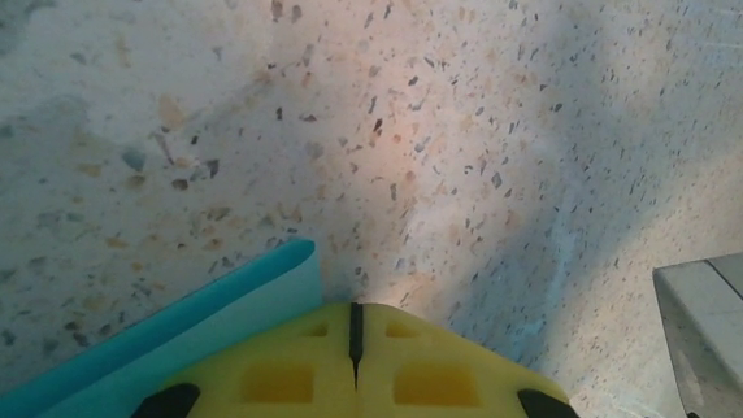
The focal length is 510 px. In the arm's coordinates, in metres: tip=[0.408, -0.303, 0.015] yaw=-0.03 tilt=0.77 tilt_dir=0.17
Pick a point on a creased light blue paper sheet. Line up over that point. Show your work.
Creased light blue paper sheet: pixel (69, 412)
Where the gripper would land: (345, 321)
Error right in the image ≈ -0.046 m
Error up in the image ≈ 0.012 m, after correcting for the viewing angle (in raw pixels, the point is below the landing spot)
Image right, in the arm's axes = (cos(yaw), sin(yaw)) = (cos(-0.03), sin(-0.03)) = (1.000, -0.030)
Image up, in the arm's axes = (-sin(yaw), cos(yaw)) = (0.030, 1.000)
Move = error right × image right + error up × image up = -0.046 × (1.000, -0.030) + 0.012 × (0.030, 1.000) = (-0.046, 0.013) m
Goal = tip + move = (0.408, -0.303) + (-0.046, 0.013) = (0.362, -0.290) m
Length of the move = √((-0.046)² + 0.013²) = 0.048 m
Lined up already (within 0.02 m)? 0.048 ≥ 0.02, so no
